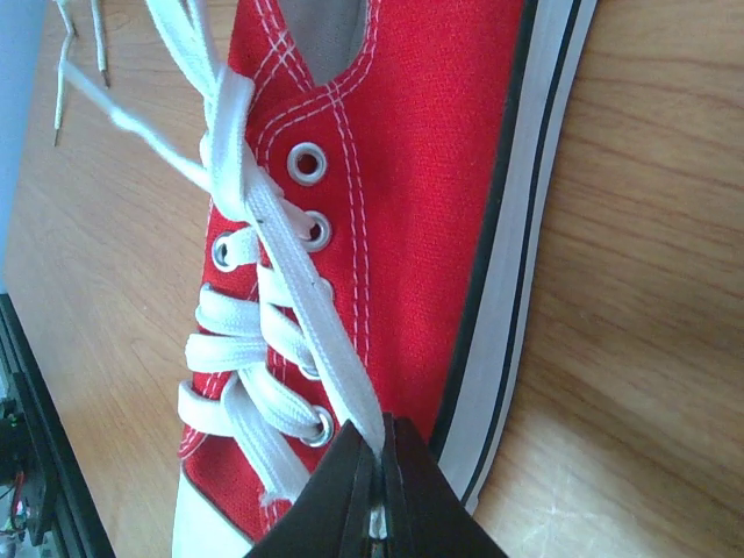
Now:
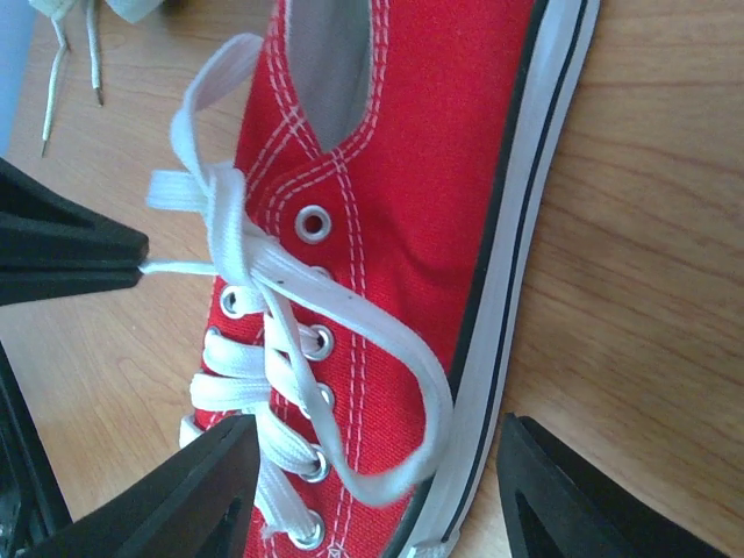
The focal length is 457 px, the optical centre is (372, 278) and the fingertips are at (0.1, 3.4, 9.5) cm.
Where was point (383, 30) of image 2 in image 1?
out of view
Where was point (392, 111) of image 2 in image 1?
[391, 35]
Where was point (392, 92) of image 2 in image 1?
[390, 13]
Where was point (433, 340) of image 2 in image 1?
[442, 286]
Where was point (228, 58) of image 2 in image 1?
out of view
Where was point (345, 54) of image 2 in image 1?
out of view
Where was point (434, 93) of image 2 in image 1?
[436, 7]
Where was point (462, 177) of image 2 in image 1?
[470, 99]
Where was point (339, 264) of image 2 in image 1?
[337, 208]
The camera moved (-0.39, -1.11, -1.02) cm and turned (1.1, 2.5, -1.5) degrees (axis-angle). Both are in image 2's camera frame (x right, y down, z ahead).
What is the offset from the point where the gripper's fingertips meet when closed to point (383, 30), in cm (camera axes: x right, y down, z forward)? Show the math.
In image 1: out of view, so can't triangulate
Depth by eye ≈ 11.2 cm
Right of the camera = (x − centre x) × depth / focal length = (383 − 372) × 11.2 / 457 = 0.3 cm
Down from the camera = (y − centre y) × depth / focal length = (30 − 278) × 11.2 / 457 = -6.1 cm
Offset = (right, down, depth) − fingertips = (0.3, -6.1, 11.2) − (0.1, 3.4, 9.5) = (0.2, -9.5, 1.7) cm
Between the fingers? no
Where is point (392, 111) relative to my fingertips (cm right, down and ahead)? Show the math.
In image 1: (391, 35)
Lens distortion: small
With the camera's turn undone = (391, 35) rotated by (-1.1, -2.5, 1.5) degrees = (377, 47)
Shift in y = 47 − 111 = -64 px
Pixels from centre = 47 − 278 = -231 px
Depth = (focal length × move down − pixels from centre × move ahead) / shift = (457 × (-1.11) − (-231) × (-1.02)) / (-64) = (-507.27 − 235.62) / (-64) = -742.89 / (-64) = 11.6 cm
Right of the camera = (x − centre x) × depth / focal length = (392 − 372) × 11.6 / 457 = 0.5 cm
Down from the camera = (y − centre y) × depth / focal length = (111 − 278) × 11.6 / 457 = -4.2 cm
Offset = (right, down, depth) − fingertips = (0.5, -4.2, 11.6) − (0.1, 3.4, 9.5) = (0.4, -7.6, 2.1) cm
Between the fingers? no
